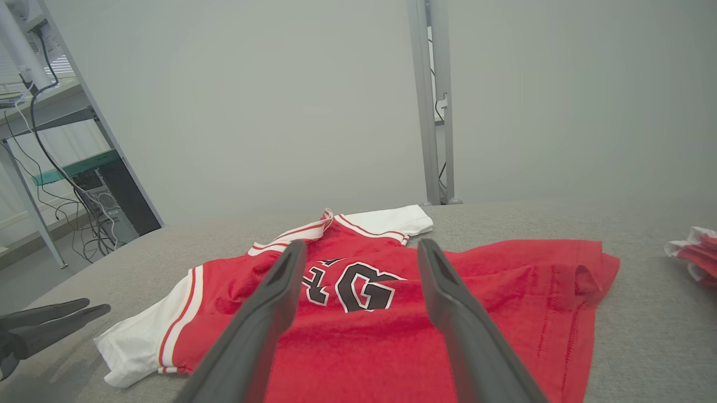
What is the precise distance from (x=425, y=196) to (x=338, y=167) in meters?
0.245

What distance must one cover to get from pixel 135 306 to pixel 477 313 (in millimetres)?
420

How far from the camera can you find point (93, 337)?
30.5 centimetres

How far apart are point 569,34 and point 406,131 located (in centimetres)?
35.7

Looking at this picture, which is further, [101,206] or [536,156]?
[101,206]

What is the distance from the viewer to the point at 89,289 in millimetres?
420

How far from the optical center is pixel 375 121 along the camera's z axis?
2.183 ft

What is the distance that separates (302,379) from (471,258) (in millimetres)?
173

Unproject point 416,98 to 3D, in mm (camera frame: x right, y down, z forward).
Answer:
(136, -238, 623)

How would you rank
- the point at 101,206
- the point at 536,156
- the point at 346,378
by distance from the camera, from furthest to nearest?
the point at 101,206 > the point at 536,156 > the point at 346,378

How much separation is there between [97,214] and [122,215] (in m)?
0.101

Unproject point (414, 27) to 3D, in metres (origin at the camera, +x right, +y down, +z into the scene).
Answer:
(0.121, -0.368, 0.566)

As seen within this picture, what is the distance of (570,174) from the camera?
1.976ft

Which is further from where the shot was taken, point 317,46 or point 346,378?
point 317,46

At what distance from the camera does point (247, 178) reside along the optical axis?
0.825 m

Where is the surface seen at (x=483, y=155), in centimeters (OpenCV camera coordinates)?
(29.6, -11.2, 64.3)

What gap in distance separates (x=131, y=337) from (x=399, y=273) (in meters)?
0.266

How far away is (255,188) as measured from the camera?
32.90 inches

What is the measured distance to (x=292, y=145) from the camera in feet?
2.438

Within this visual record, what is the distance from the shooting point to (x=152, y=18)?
0.680 metres

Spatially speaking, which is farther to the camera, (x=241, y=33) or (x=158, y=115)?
(x=158, y=115)

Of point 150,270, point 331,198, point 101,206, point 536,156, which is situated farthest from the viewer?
point 101,206

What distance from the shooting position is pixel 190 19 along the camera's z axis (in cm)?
66.1
